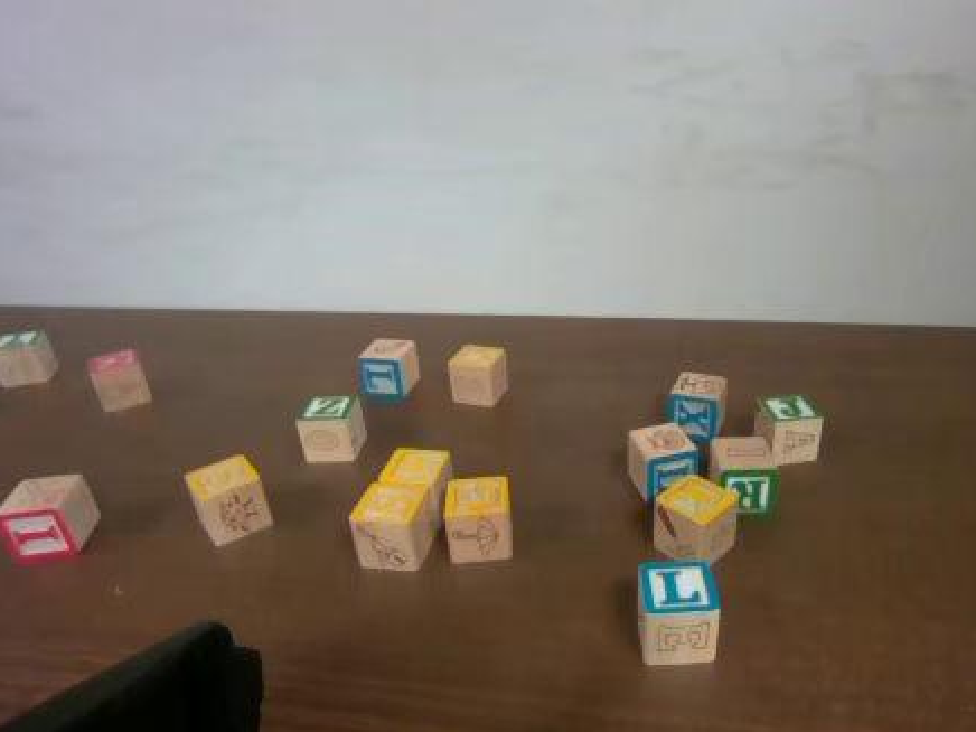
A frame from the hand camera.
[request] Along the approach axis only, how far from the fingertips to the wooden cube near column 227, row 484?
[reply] About 25.1 centimeters along the axis.
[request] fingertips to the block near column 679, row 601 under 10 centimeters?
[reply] no
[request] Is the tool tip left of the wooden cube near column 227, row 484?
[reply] no
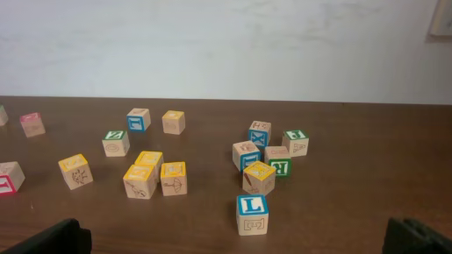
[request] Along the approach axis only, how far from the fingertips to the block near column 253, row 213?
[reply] About 16.1 centimeters along the axis.
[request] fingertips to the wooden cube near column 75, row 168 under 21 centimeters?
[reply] no
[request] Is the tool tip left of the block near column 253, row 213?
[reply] yes
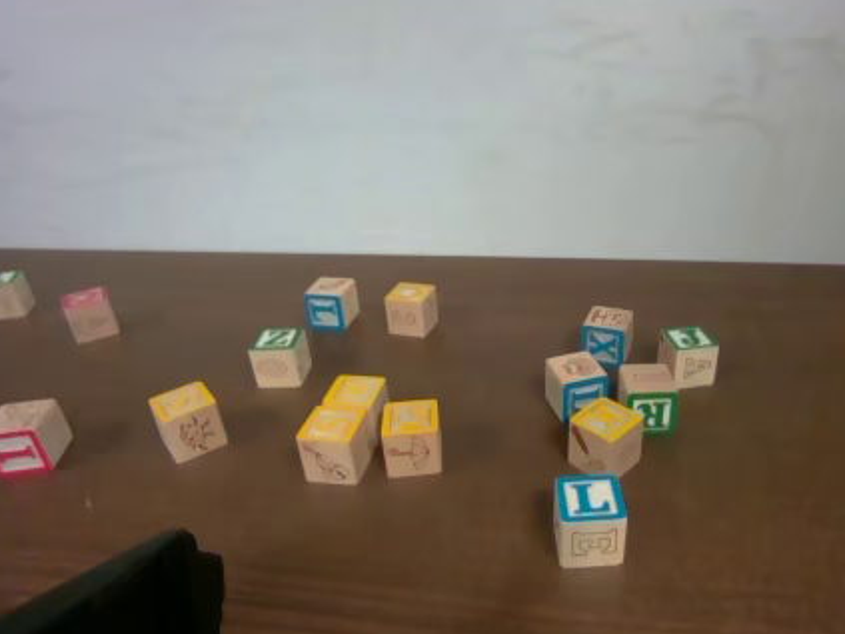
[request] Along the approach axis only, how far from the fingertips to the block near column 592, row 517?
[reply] About 16.2 centimeters along the axis.
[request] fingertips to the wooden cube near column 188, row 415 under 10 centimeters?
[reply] no
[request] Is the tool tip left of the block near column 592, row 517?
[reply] yes
